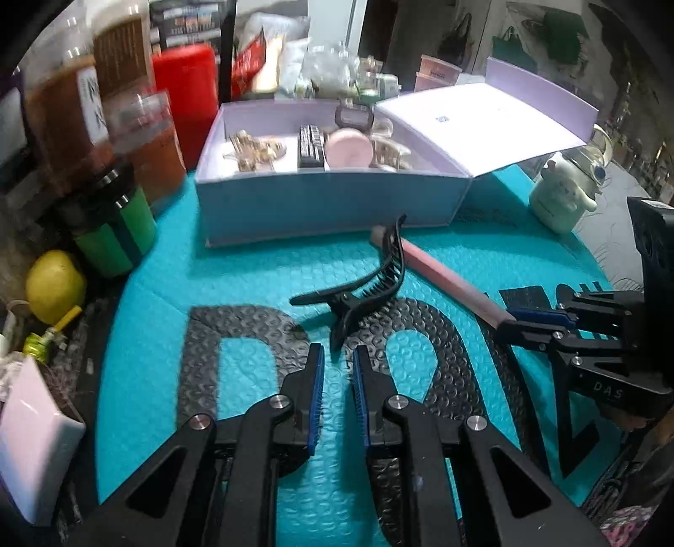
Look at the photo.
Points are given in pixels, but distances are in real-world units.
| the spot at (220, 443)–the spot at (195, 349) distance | 84 mm. |
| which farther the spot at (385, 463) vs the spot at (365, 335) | The spot at (365, 335). |
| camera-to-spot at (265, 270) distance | 173 mm. |
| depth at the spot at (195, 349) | 130 mm. |
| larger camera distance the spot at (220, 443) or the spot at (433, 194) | The spot at (433, 194). |
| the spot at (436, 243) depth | 215 mm. |
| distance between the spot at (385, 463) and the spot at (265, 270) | 140 mm. |
